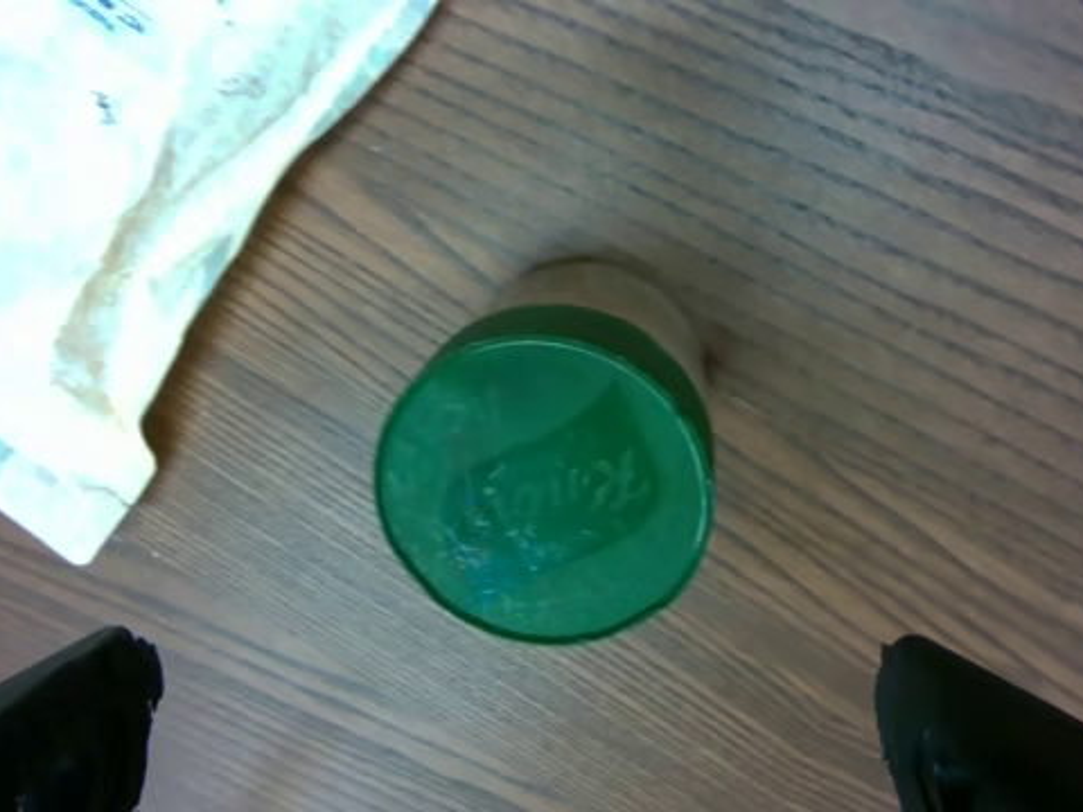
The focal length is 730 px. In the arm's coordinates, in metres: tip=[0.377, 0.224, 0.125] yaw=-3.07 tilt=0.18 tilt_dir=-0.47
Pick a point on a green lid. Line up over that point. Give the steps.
Green lid: at (544, 454)
Going straight down, the gripper lands at: (569, 507)
Error right in the image ≈ -0.005 m
Error up in the image ≈ 0.010 m
Image right, in the arm's axes = (cos(yaw), sin(yaw)) = (cos(-3.07), sin(-3.07)) = (-0.997, -0.072)
Image up, in the arm's axes = (-sin(yaw), cos(yaw)) = (0.072, -0.997)
Move = error right × image right + error up × image up = -0.005 × (-0.997, -0.072) + 0.010 × (0.072, -0.997) = (0.006, -0.010) m
New position = tip + move = (0.377, 0.224) + (0.006, -0.010) = (0.383, 0.214) m
Length of the move = √(0.006² + (-0.010)²) = 0.012 m
Lined up before the move (within 0.02 m)? 0.012 < 0.02, so yes
